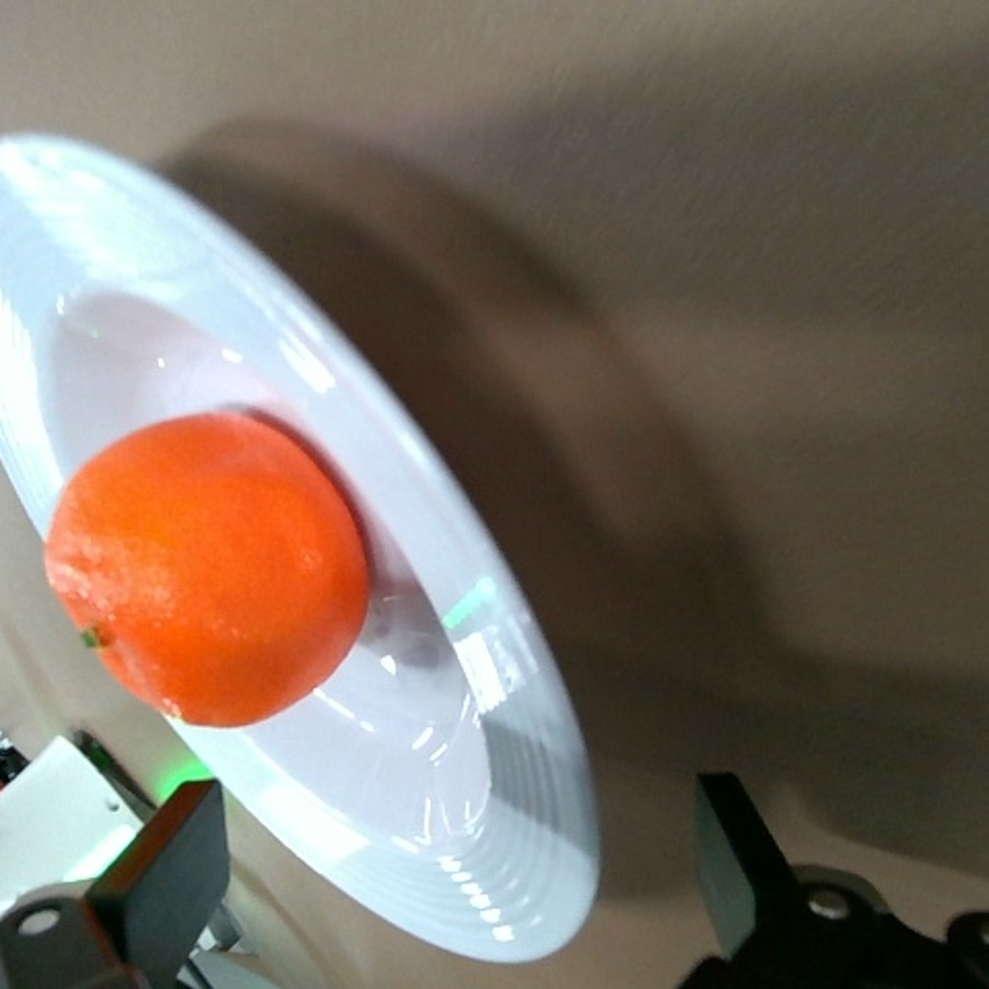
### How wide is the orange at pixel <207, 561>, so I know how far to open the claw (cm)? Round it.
6 centimetres

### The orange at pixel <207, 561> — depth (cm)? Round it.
It's 15 centimetres away.

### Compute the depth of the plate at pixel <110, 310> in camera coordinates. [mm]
170 millimetres from the camera.

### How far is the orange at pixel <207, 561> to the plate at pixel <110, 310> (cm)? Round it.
Around 6 centimetres.

